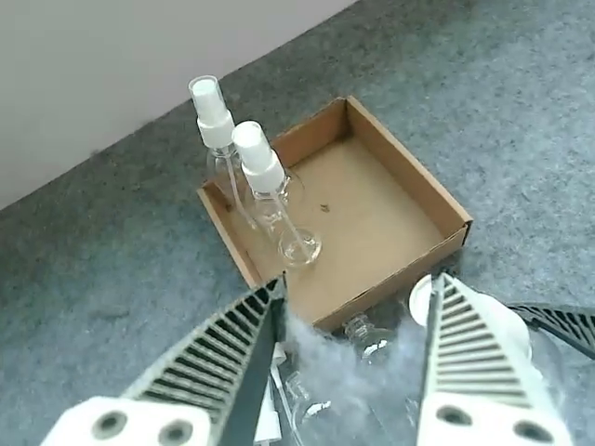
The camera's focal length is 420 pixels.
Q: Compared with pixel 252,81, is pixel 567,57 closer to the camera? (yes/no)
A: Yes
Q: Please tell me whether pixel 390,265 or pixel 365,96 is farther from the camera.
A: Pixel 365,96
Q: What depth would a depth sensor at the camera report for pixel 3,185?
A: Around 0.43 meters
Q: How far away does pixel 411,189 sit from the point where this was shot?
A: Around 0.34 meters
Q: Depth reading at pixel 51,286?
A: Around 0.39 meters
